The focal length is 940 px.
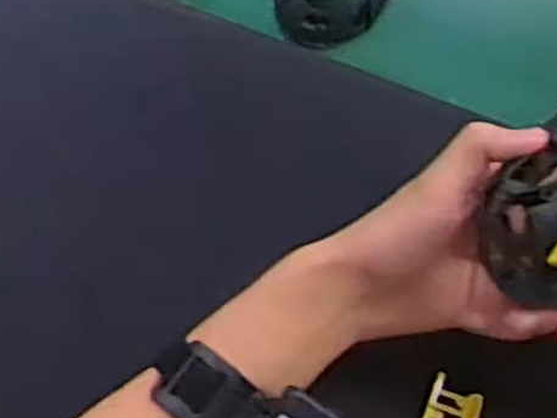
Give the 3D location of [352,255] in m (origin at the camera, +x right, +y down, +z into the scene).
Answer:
(0.035, 0.022, 0.447)

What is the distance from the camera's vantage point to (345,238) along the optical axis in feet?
1.467

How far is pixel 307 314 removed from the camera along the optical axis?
45.4cm

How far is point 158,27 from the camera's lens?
0.603 metres

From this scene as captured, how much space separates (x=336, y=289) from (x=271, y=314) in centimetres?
3.4

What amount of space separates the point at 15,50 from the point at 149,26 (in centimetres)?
8.7

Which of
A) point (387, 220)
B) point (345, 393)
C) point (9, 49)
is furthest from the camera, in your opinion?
point (9, 49)

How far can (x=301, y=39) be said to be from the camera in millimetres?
599

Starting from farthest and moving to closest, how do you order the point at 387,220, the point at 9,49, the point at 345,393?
1. the point at 9,49
2. the point at 345,393
3. the point at 387,220

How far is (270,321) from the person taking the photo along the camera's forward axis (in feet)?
1.494

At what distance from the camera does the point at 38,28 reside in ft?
1.943

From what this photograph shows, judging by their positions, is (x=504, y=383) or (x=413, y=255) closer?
(x=413, y=255)

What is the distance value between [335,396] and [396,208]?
0.120m

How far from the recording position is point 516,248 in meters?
0.464

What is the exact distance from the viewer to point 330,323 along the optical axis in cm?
45.5

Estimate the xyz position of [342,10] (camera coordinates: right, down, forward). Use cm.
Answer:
(4.0, -12.5, 60.2)

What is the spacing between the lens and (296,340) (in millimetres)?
454

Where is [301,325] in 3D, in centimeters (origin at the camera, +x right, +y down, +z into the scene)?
(1.1, 5.6, 45.5)

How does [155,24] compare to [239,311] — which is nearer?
[239,311]

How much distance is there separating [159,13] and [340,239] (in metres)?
0.232

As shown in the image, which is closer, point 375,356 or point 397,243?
point 397,243

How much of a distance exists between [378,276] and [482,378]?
0.113m

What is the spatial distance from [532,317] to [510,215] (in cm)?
6.1
